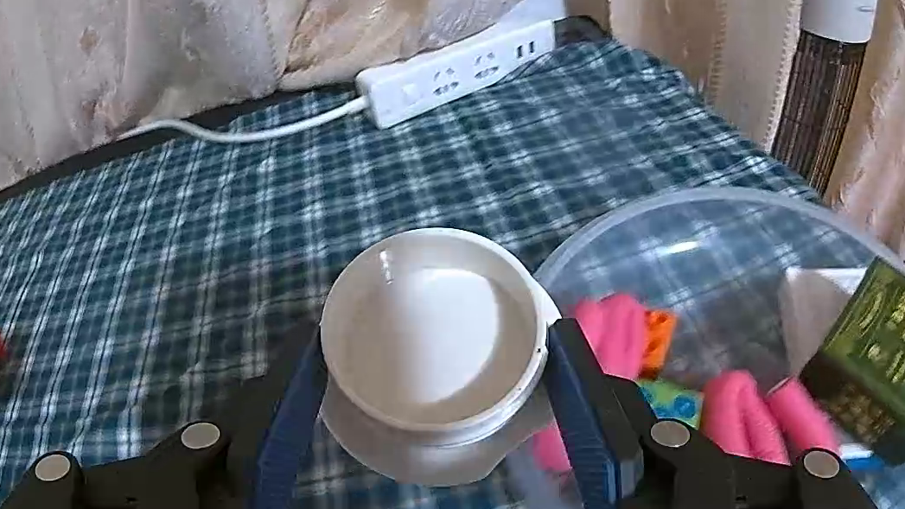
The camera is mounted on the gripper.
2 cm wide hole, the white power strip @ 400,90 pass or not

No.

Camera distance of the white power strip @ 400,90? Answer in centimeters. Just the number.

43

